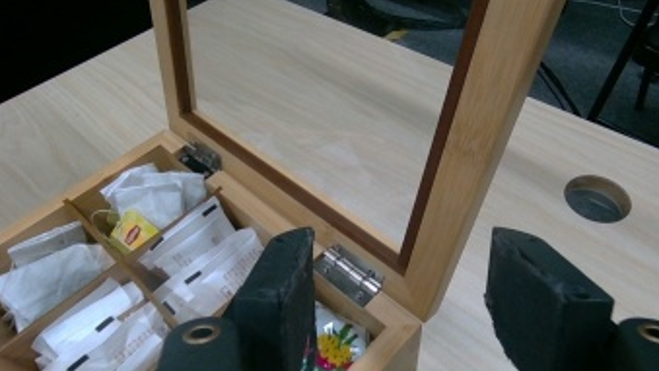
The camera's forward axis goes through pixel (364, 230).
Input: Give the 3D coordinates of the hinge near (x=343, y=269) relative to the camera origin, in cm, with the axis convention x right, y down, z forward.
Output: (-1.1, 2.0, 22.3)
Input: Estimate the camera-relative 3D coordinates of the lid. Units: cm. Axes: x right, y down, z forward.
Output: (4.3, -6.0, 12.3)
